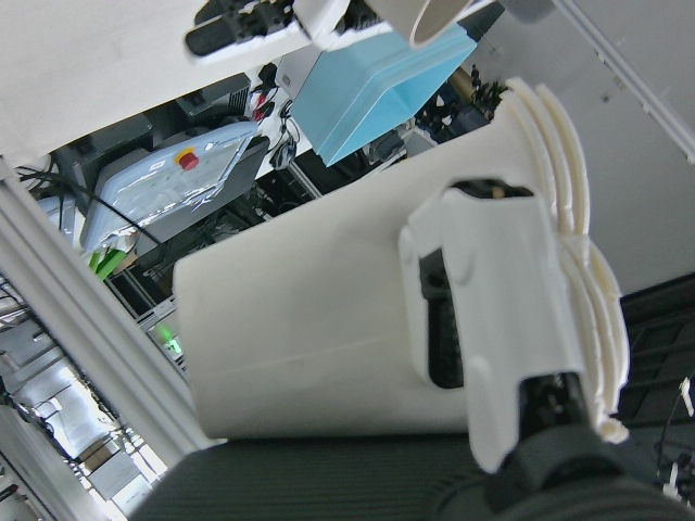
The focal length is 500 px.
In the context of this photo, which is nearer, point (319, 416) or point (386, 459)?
point (386, 459)

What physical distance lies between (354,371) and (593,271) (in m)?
0.103

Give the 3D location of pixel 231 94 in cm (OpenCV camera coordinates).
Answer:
(-17.7, -25.6, 76.2)

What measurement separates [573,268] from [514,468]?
0.331ft

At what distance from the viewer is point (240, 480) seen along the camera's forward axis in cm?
16.0

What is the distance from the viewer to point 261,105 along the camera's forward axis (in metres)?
0.963

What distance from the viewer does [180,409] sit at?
1.530ft

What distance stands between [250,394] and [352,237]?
3.44 inches

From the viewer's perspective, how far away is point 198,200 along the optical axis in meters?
1.036

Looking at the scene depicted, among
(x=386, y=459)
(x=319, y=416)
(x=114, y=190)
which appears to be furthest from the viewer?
(x=114, y=190)

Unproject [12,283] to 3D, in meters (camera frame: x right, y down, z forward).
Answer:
(-0.290, 0.017, 0.433)

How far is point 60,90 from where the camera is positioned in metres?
0.490

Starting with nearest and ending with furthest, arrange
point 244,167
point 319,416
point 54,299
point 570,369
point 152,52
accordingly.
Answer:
1. point 570,369
2. point 319,416
3. point 54,299
4. point 152,52
5. point 244,167

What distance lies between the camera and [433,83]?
112.1 cm

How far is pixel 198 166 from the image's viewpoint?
85.0cm

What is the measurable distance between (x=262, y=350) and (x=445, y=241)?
138 mm

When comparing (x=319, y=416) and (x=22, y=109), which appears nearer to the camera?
(x=319, y=416)

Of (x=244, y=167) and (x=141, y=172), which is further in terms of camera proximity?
(x=244, y=167)

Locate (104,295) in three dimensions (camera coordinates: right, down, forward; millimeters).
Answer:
(-234, 30, 483)

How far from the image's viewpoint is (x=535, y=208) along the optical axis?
106 millimetres

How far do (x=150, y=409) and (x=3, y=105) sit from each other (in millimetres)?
306

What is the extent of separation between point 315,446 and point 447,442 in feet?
0.162

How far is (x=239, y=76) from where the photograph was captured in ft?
2.437
